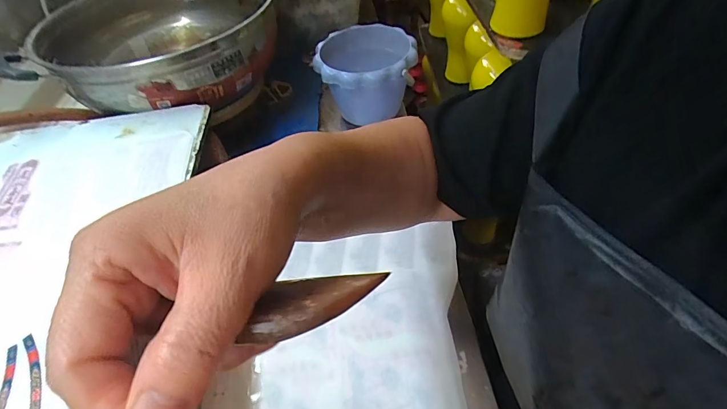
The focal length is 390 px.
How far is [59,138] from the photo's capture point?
0.487 m

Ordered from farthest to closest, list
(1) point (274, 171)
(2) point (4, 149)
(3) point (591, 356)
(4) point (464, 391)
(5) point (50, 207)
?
(2) point (4, 149)
(5) point (50, 207)
(4) point (464, 391)
(3) point (591, 356)
(1) point (274, 171)

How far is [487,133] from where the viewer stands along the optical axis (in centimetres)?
28.9

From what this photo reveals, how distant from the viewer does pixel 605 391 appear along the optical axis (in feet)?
0.716

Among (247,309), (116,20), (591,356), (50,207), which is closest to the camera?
(247,309)

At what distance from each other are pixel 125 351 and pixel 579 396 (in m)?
0.239

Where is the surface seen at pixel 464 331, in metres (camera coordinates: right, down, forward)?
(0.106, 0.134, 0.410)

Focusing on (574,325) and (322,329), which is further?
(322,329)

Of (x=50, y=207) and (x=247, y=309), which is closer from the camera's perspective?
(x=247, y=309)

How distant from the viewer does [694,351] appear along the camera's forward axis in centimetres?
18.3

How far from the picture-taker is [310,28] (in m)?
0.838

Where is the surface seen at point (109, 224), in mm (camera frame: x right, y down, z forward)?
(-88, 7, 135)

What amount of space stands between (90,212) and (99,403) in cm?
34.4

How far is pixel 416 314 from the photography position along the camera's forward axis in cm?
43.0

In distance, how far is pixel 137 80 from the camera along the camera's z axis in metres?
0.469

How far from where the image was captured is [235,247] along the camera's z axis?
14.1 cm

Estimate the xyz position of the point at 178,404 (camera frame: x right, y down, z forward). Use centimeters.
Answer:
(-5.7, 6.2, 12.1)

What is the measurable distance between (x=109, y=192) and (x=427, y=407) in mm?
392

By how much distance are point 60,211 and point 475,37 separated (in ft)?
2.166

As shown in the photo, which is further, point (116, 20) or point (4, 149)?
point (116, 20)

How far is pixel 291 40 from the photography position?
0.849m

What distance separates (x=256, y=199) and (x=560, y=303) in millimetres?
191

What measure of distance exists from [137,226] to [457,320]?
356 millimetres
